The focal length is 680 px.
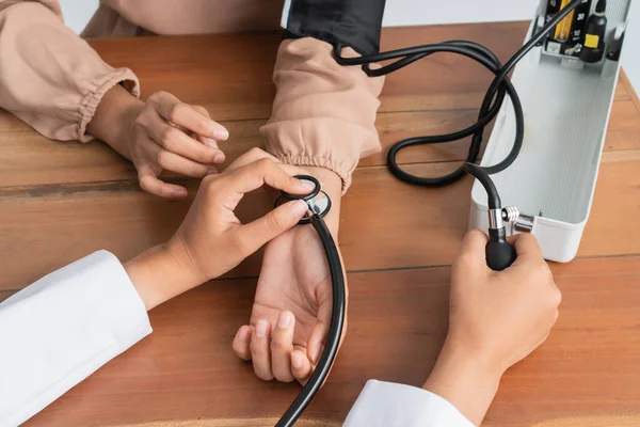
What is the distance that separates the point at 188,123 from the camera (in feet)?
2.33

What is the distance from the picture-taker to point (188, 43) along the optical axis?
99 centimetres

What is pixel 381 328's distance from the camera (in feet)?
2.02

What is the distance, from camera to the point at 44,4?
0.90 meters

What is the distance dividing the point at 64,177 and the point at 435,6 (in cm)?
158

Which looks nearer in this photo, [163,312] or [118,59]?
[163,312]

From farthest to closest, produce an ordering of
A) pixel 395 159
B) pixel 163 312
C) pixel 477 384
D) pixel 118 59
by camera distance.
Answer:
pixel 118 59 → pixel 395 159 → pixel 163 312 → pixel 477 384

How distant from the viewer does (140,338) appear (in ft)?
2.01

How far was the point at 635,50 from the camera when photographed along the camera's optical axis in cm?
174

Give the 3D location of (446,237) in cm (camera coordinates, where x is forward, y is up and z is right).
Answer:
(69, -2, 13)

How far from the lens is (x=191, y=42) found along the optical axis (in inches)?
39.2

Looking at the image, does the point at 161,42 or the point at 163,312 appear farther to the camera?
the point at 161,42

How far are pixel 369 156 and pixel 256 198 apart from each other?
15 centimetres

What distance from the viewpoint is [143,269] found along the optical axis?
0.64 meters

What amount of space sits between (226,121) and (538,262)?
439 millimetres

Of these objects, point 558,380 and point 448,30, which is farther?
point 448,30

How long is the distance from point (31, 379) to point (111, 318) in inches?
3.1

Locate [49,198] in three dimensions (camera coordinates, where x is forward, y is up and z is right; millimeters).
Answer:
(762, 17, -304)

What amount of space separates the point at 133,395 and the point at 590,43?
0.64m

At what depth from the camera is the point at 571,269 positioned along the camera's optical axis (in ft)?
2.14

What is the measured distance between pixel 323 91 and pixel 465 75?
0.71ft

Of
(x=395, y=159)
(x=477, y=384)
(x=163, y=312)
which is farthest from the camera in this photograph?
(x=395, y=159)

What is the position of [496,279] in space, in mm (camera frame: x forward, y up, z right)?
(571, -55, 149)
